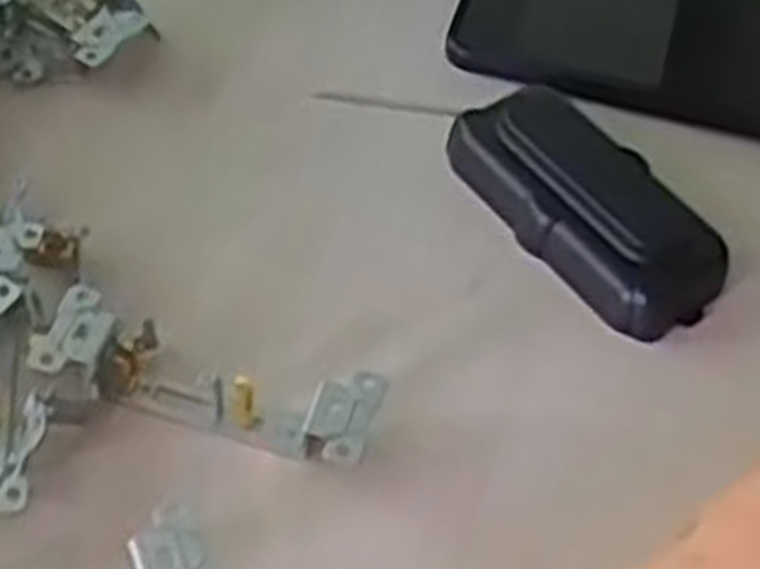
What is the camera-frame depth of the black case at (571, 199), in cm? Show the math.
Opposite edges: (466, 110), (698, 320)
Physical size across the view ~ 11.1 cm
Apparent size = sqrt((698 - 466)**2 + (320 - 110)**2) = 313 px
Focal length ~ 1350 px
Depth = focal length * physical size / apparent size = 1350 * 11.1 / 313 = 47.9 cm
